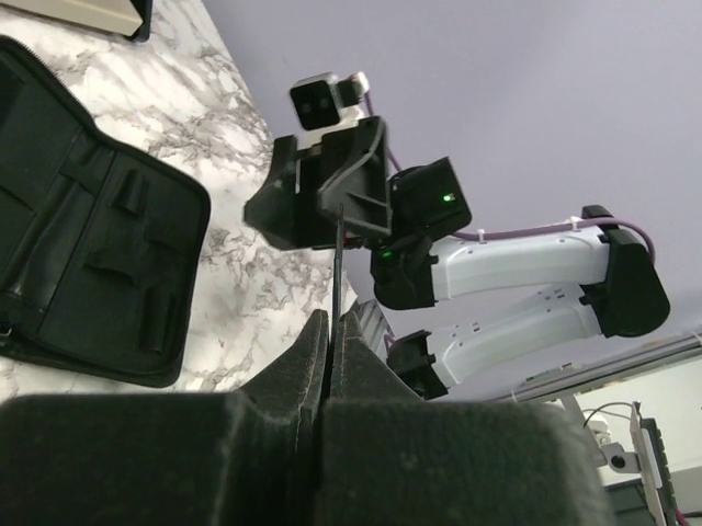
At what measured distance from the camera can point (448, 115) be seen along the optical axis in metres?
0.745

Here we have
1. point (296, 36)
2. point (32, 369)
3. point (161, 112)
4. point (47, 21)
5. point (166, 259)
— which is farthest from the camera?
point (296, 36)

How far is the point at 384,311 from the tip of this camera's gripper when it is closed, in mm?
752

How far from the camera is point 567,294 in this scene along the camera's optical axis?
48.1 cm

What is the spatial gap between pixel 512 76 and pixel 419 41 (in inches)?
6.55

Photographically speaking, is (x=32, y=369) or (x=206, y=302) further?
(x=206, y=302)

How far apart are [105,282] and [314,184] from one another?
0.595ft

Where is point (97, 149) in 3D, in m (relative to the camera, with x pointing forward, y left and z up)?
(0.369, 0.223, 0.103)

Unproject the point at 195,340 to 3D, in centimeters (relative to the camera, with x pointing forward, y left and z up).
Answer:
(39.7, 14.7, -6.7)

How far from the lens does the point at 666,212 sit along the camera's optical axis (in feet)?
2.356

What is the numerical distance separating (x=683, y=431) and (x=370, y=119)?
2345 millimetres

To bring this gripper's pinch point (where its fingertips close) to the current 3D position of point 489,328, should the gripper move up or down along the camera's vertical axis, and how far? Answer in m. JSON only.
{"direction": "down", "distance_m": 0.053}

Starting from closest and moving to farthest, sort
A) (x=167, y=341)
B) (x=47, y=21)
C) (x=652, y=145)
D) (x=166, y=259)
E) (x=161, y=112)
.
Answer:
(x=167, y=341)
(x=166, y=259)
(x=47, y=21)
(x=161, y=112)
(x=652, y=145)

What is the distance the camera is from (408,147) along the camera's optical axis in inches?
30.46

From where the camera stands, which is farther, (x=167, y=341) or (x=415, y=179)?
(x=415, y=179)

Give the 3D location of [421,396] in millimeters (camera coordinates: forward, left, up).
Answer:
(535, -84, -159)

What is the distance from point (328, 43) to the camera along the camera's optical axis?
2.468 feet

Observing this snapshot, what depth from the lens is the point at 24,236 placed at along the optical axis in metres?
0.281

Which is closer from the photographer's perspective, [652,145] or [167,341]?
[167,341]

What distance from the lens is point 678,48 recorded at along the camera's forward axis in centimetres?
64.0

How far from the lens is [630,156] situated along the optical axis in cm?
70.3

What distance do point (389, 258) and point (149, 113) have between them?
12.27 inches

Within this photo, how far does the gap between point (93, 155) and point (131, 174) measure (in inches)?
1.26

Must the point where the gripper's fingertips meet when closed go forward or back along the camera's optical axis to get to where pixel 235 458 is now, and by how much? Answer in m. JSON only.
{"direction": "back", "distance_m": 0.109}

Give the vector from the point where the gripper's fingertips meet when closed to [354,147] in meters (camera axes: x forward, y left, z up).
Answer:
(0.184, -0.007, 0.113)

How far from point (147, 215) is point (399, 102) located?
20.63 inches

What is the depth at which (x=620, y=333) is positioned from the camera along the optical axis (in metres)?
0.458
